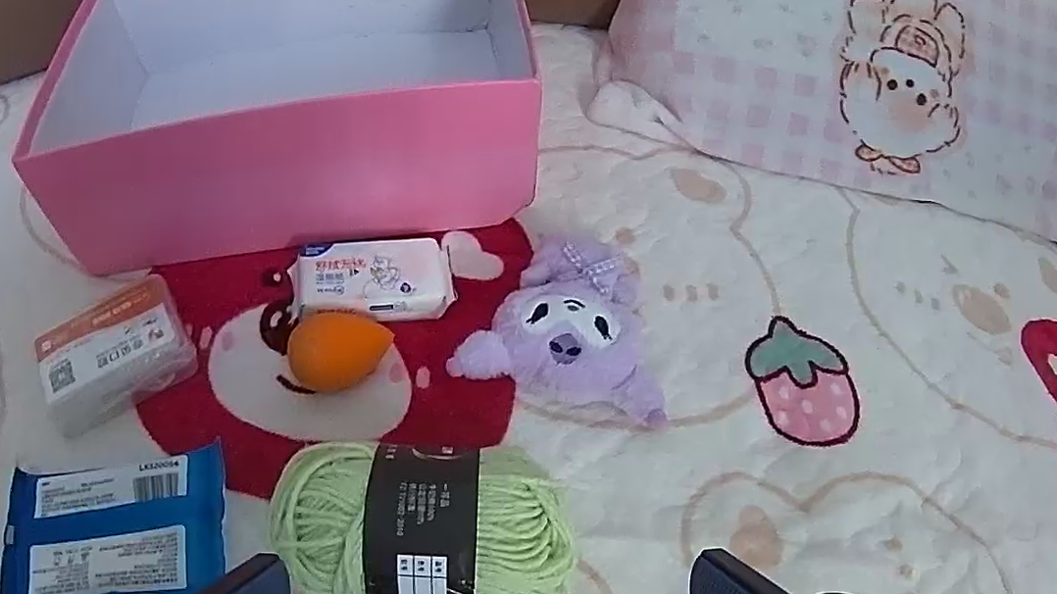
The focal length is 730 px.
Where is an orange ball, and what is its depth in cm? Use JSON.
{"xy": [335, 351], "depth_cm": 34.5}
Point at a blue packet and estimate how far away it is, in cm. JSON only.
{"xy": [95, 536], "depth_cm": 29.3}
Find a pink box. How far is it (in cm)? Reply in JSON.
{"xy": [374, 45], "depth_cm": 48.5}
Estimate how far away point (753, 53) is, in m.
0.40
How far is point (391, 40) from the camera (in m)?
0.49
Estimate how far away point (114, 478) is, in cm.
30.7
